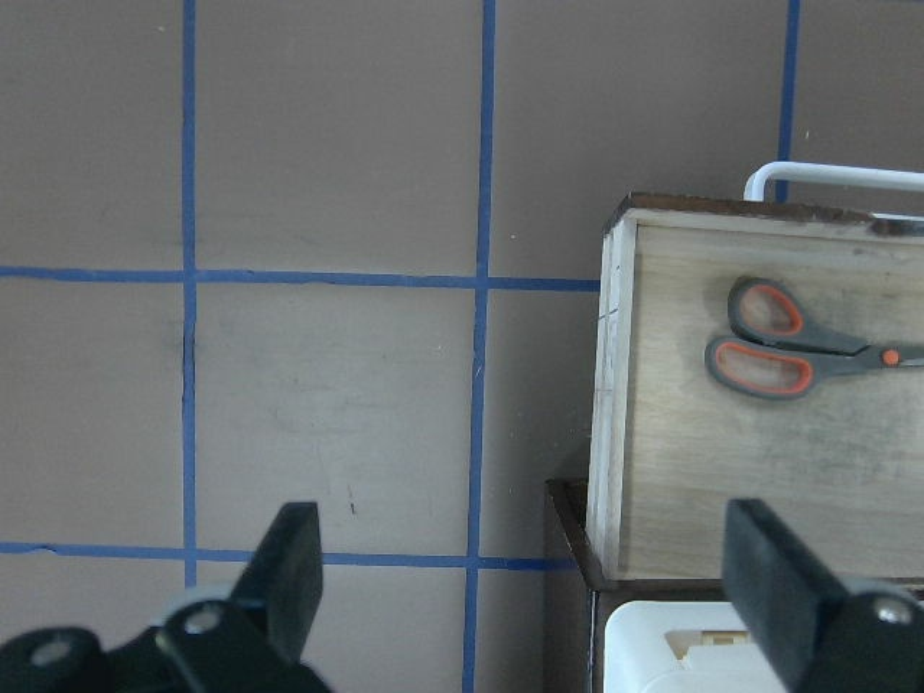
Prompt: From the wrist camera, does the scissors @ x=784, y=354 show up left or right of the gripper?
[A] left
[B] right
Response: B

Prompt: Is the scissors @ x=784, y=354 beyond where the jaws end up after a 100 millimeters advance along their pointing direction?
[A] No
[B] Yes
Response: B

